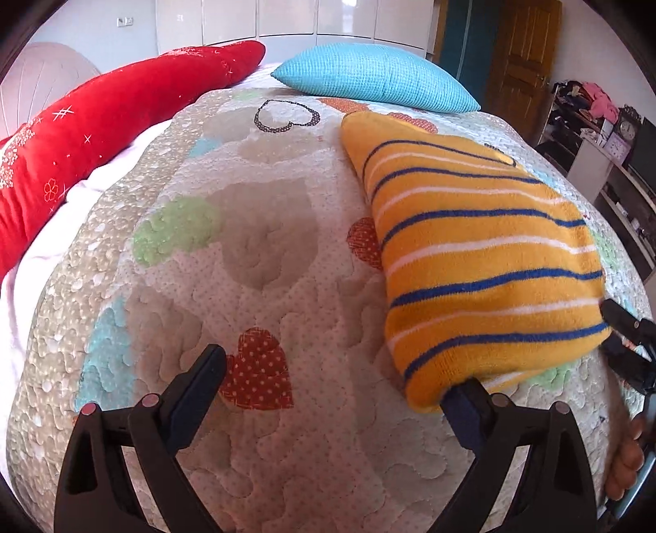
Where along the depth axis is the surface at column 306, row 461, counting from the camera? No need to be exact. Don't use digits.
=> Ninety-one millimetres
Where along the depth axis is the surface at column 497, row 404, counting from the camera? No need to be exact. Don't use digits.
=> Sixty-one millimetres
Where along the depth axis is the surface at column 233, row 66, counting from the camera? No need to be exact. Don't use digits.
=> Five hundred twenty-five millimetres
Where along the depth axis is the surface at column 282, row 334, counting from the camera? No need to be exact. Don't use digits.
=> One hundred thirty-three millimetres
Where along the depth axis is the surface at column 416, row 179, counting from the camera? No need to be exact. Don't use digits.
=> One hundred forty-four millimetres
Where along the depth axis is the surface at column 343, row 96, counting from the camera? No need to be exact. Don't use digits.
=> Four hundred fifteen millimetres
